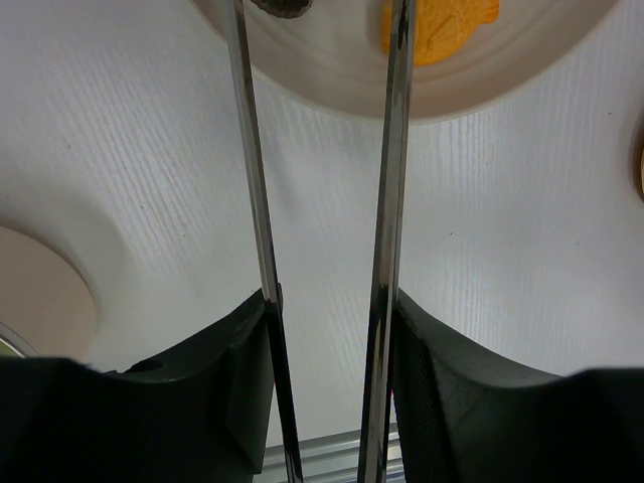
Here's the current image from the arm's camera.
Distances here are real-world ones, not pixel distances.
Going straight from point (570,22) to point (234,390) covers 190 mm.
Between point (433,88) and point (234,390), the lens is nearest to point (234,390).
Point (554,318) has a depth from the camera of 279 mm.
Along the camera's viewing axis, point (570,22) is 162 mm out.
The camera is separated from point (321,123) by 194 mm.
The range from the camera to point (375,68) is 175 mm.
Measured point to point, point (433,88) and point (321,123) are 55 mm apart.
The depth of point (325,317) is 260 mm.
